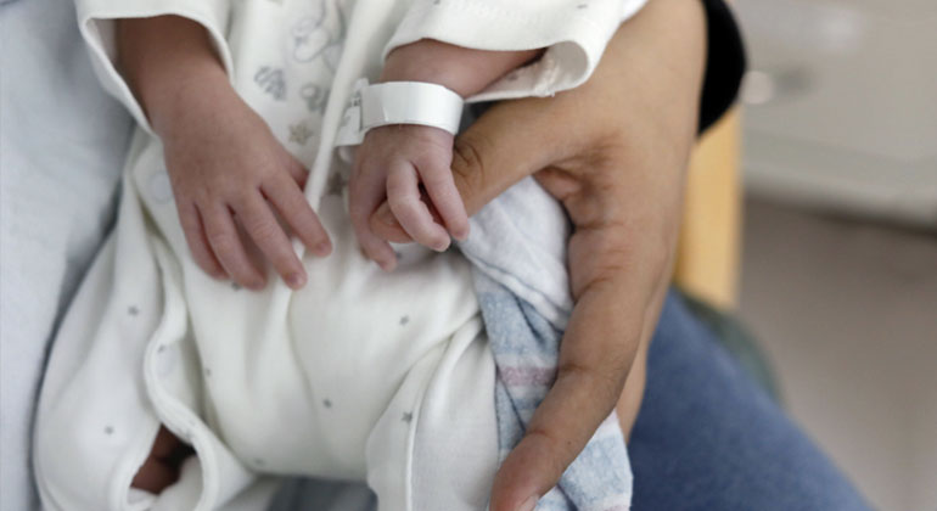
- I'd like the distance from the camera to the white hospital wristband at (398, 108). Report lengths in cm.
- 41.9 cm
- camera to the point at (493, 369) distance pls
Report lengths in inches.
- 17.2 in
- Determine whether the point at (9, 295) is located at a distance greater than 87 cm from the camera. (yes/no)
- no
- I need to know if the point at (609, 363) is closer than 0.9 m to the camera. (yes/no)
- yes
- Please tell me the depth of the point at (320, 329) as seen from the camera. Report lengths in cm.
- 44.6 cm
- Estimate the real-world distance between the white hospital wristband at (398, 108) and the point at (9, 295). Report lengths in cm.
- 14.1 cm
